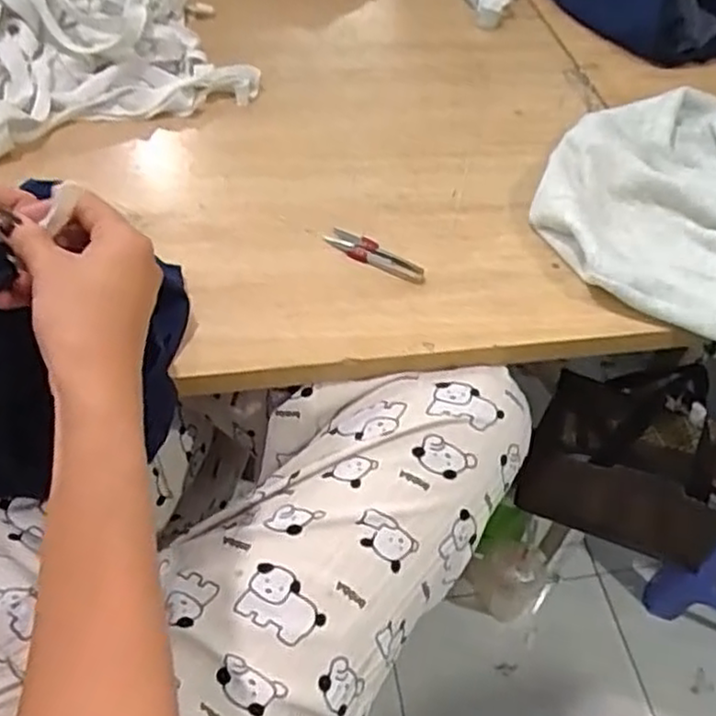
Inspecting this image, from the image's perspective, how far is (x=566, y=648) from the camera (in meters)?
1.230

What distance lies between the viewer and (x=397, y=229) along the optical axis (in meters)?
0.683

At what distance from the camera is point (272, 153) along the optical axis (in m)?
0.764

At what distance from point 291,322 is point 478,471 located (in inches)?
7.76

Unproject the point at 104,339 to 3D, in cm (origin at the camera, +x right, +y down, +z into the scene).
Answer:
(-12.3, -0.9, 35.3)

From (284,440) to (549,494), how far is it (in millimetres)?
370

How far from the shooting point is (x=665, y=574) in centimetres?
124.1

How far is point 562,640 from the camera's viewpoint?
1.239m

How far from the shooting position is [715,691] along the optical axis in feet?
3.893

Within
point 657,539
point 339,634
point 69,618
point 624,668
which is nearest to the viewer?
point 69,618

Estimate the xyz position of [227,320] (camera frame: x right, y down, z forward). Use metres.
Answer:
(-0.108, -0.032, 0.601)

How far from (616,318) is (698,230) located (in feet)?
0.494

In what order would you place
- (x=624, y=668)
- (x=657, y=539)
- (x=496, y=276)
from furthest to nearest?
(x=624, y=668) > (x=657, y=539) > (x=496, y=276)

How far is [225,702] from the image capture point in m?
0.452

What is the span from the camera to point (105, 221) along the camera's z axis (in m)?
0.397

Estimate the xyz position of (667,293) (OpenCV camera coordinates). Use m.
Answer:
(0.273, -0.057, 0.621)

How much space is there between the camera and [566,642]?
1235 mm

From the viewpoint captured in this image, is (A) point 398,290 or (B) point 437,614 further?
(B) point 437,614

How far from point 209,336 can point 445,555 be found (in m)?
0.253

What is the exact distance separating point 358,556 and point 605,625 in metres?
0.920

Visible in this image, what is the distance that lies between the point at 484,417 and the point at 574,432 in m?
0.273

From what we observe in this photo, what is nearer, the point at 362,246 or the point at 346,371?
the point at 346,371

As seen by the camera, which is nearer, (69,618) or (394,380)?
(69,618)
